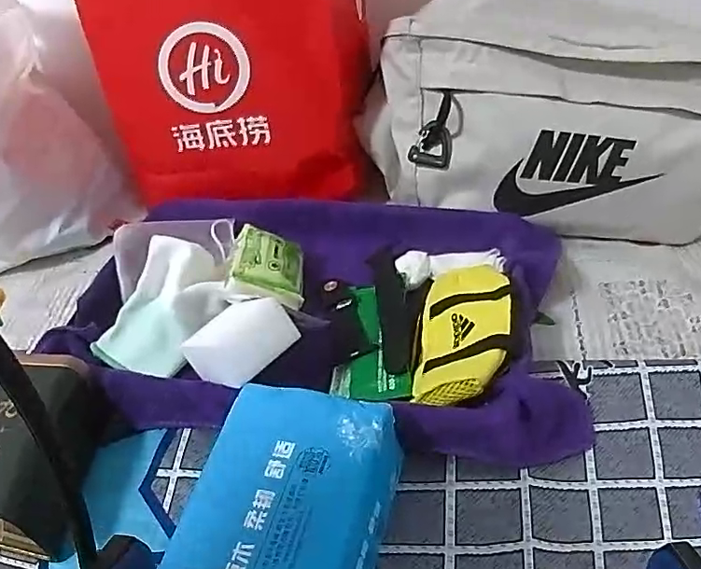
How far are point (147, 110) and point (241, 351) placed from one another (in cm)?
29.1

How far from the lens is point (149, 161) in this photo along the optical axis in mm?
530

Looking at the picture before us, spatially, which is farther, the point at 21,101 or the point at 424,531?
the point at 21,101

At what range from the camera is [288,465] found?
264mm

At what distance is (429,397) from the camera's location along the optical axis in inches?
12.89

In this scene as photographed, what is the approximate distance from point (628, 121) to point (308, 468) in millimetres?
361

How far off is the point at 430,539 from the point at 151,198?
0.433 meters

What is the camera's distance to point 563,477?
299mm

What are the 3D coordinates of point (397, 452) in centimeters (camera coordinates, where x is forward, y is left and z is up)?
(30.1, -2.5, -9.1)

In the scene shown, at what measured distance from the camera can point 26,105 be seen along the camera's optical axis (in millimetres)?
454

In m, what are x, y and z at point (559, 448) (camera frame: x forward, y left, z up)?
(0.309, -0.122, -0.093)

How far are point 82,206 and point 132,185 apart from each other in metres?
0.067

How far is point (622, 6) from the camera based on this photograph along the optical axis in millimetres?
446

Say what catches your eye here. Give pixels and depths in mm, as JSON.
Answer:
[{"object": "dark green tin", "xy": [13, 463], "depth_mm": 283}, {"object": "yellow pouch", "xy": [466, 337], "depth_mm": 345}, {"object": "white sponge block", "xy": [242, 337], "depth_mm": 322}, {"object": "blue tissue pack", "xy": [279, 537], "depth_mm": 234}, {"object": "purple towel", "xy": [484, 425], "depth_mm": 299}, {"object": "grey zipped bag", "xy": [578, 117], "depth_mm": 417}]

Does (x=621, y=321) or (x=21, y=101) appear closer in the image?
(x=621, y=321)

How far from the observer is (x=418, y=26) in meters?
0.429

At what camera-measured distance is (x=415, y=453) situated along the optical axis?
327 mm

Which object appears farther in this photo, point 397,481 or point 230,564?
point 397,481
